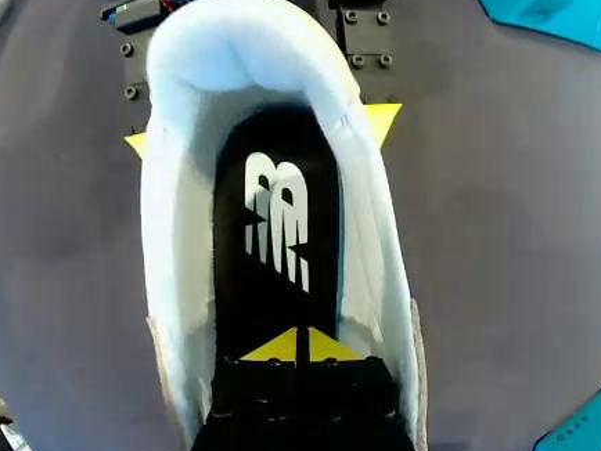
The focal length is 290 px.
Going straight from the surface at (407, 412) to the surface at (488, 79) covers 214 millimetres.
Ranking the surface at (317, 78) and the surface at (75, 154) by depth, the farther comes out as the surface at (75, 154).
The segment joining the surface at (65, 109) and the surface at (488, 204) has a length of 325 millimetres.
By my estimate, the surface at (488, 79) is 161 millimetres from the camera.
The distance between the camera and the surface at (488, 204) comes out to 162 millimetres.
In this image, the depth of the surface at (171, 442) is roughly 168 millimetres.
